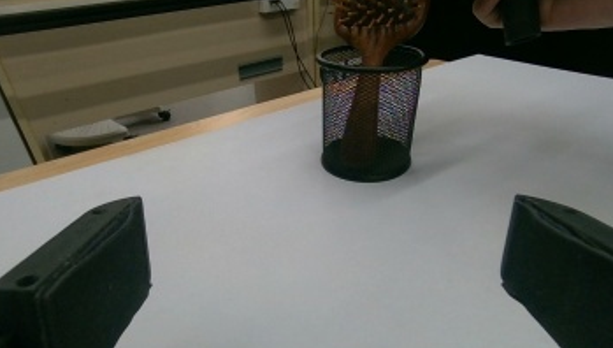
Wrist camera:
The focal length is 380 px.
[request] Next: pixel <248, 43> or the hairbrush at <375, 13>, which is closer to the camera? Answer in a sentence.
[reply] For pixel <248, 43> versus the hairbrush at <375, 13>, closer to the camera is the hairbrush at <375, 13>.
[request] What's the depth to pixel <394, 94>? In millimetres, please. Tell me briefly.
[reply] The depth at pixel <394, 94> is 299 millimetres.
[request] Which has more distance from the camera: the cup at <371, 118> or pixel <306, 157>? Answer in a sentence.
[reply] Checking pixel <306, 157> against the cup at <371, 118>, the farther from the camera turns out to be pixel <306, 157>.
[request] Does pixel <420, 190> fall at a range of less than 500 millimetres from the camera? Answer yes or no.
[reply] yes
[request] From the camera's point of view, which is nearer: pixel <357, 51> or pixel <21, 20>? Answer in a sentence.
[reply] Checking pixel <357, 51> against pixel <21, 20>, the one with less depth is pixel <357, 51>.
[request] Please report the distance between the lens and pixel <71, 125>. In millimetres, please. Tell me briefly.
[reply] Along the camera's viewing axis, pixel <71, 125> is 1264 millimetres out.
